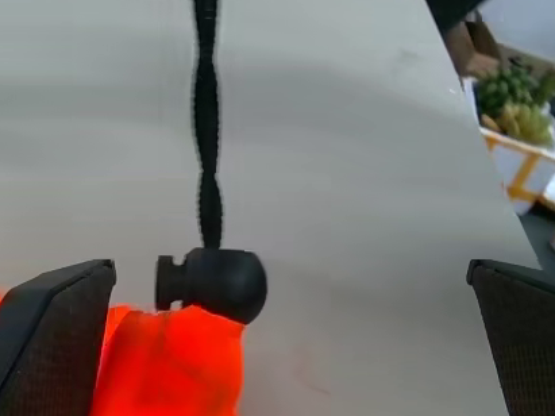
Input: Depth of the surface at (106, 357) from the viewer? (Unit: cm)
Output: Roughly 10.0 cm.
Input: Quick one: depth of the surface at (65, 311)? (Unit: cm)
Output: Its depth is about 7.6 cm.
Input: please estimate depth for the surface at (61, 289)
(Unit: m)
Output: Around 0.076 m.
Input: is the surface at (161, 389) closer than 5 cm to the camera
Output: no
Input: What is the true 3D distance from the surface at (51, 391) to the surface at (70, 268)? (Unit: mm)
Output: Just about 28 mm.
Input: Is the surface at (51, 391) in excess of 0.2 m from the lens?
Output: no
